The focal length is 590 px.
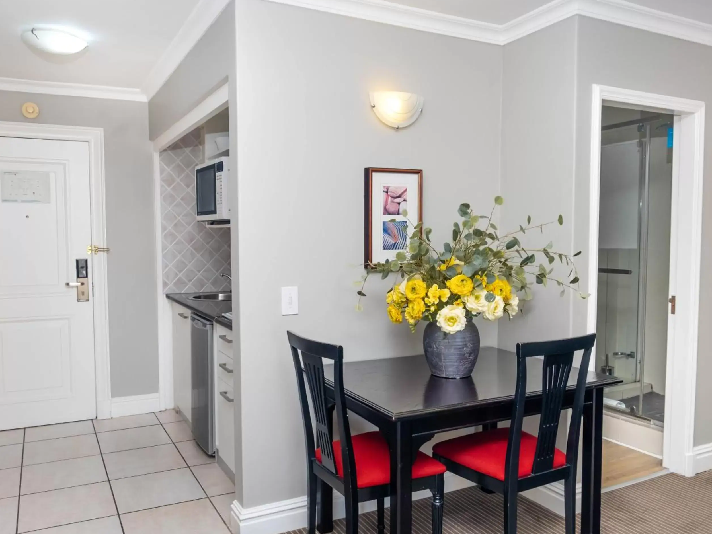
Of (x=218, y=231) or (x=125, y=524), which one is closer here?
(x=125, y=524)

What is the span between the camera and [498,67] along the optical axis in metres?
3.02

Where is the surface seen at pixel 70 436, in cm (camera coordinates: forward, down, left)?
(378, 111, 188)

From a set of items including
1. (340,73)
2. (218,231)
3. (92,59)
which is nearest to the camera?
(340,73)

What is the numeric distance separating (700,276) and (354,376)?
6.60 ft

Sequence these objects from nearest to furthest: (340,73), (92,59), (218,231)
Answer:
(340,73) < (92,59) < (218,231)

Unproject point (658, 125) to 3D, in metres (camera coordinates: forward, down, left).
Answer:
(3.81, -0.90, -1.92)

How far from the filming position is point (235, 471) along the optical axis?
8.55ft

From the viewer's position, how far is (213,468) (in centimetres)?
325

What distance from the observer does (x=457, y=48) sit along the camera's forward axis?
2.90m

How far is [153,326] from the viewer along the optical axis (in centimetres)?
430

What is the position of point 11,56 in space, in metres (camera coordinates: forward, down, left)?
(3.27, -1.20, 1.97)

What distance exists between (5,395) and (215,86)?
2713mm

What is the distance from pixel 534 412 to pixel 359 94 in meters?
1.55

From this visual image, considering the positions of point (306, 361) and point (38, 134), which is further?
point (38, 134)

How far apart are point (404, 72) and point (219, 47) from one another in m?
0.86

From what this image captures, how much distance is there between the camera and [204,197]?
366 centimetres

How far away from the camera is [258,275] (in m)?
2.47

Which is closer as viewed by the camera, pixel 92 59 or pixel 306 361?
pixel 306 361

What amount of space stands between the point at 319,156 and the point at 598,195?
1269mm

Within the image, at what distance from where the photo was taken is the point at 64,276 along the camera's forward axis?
400cm

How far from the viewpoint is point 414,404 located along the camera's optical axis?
2.01 metres

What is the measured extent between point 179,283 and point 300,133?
223 centimetres
